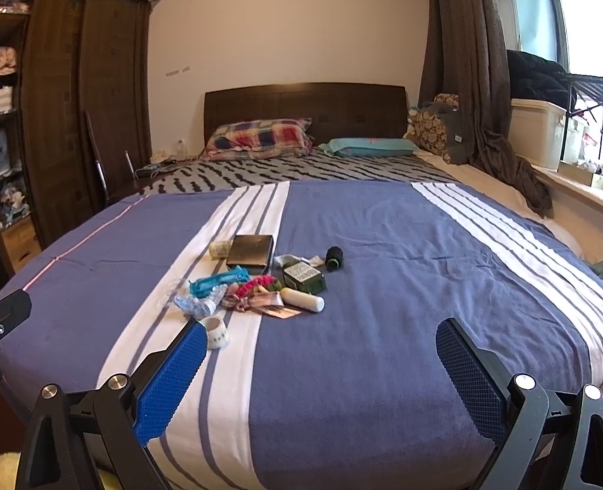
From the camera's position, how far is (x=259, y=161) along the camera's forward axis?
1.592 m

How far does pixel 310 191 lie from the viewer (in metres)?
0.907

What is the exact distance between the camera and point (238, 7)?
155.4cm

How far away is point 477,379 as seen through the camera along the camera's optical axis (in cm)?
7.0

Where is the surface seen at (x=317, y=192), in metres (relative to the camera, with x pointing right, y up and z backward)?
(0.051, 0.167, -0.889)

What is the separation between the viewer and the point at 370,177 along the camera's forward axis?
1.143m

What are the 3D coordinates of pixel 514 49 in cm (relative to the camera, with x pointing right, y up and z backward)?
(125.5, 119.5, -102.8)

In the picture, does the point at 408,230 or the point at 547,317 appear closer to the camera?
the point at 547,317

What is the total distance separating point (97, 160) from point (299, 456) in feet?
6.014

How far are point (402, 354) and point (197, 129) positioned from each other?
219.9cm

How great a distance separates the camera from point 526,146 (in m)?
0.985

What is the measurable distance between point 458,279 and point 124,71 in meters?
2.392

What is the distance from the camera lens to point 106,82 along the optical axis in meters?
1.367

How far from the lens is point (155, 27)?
1598 millimetres

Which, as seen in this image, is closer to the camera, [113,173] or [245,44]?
[113,173]

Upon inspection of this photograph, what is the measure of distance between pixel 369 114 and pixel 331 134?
0.313 m

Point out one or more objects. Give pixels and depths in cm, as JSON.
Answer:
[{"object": "tape roll", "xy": [217, 331], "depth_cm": 30.5}, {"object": "curtain", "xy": [472, 58], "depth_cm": 106.0}]

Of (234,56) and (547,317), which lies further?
(234,56)
